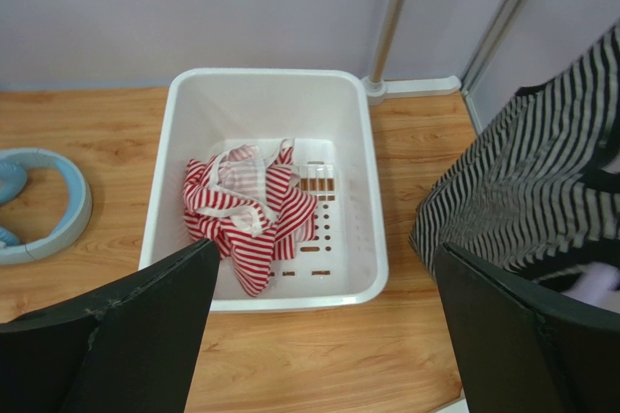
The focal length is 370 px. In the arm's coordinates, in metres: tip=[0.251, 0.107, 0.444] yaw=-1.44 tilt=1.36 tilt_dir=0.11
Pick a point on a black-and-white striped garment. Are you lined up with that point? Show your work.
Black-and-white striped garment: pixel (569, 210)
Going straight down, the gripper lands at: (303, 354)
Offset right in the picture ≈ 0.147 m
Offset up in the picture ≈ 0.042 m
Picture right, in the arm's axes = (cos(yaw), sin(yaw)) = (cos(-1.44), sin(-1.44)) = (0.130, -0.991)
Picture up, in the arm's axes = (-sin(yaw), cos(yaw)) = (0.991, 0.130)
Move = offset right · picture right + offset up · picture up = 0.147 · (0.130, -0.991) + 0.042 · (0.991, 0.130) = (0.061, -0.140) m
New position = tip + move = (0.251, 0.107) + (0.061, -0.140) = (0.312, -0.033) m
Distance to move = √(0.061² + (-0.140)²) = 0.153 m
Lined up (within 0.02 m)? 0.153 ≥ 0.02, so no
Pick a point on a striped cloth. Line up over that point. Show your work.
Striped cloth: pixel (248, 211)
Going straight down, the gripper lands at: (303, 354)
Offset right in the picture ≈ -0.078 m
Offset up in the picture ≈ 0.161 m
Picture right, in the arm's axes = (cos(yaw), sin(yaw)) = (cos(-1.44), sin(-1.44)) = (0.130, -0.991)
Picture up, in the arm's axes = (-sin(yaw), cos(yaw)) = (0.991, 0.130)
Move = offset right · picture right + offset up · picture up = -0.078 · (0.130, -0.991) + 0.161 · (0.991, 0.130) = (0.149, 0.098) m
New position = tip + move = (0.251, 0.107) + (0.149, 0.098) = (0.400, 0.205) m
Distance to move = √(0.149² + 0.098²) = 0.178 m
Lined up to begin with (within 0.02 m)? 0.178 ≥ 0.02, so no
